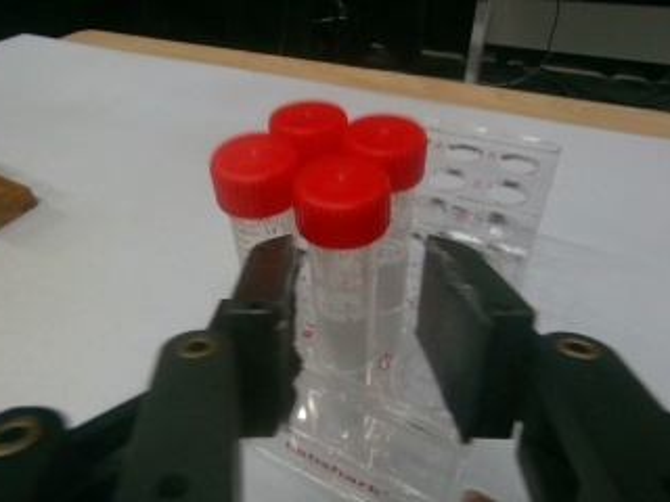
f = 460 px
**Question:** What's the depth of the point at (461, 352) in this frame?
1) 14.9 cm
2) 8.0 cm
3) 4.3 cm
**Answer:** 2) 8.0 cm

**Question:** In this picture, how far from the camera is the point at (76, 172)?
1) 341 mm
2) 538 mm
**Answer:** 1) 341 mm

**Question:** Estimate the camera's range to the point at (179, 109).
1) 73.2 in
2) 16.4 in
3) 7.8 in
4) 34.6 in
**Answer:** 2) 16.4 in

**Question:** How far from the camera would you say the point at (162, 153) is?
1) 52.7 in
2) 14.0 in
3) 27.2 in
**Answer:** 2) 14.0 in

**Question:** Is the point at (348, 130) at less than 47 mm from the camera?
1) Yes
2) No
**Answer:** 2) No

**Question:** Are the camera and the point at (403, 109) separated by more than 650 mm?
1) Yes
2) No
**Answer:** 2) No

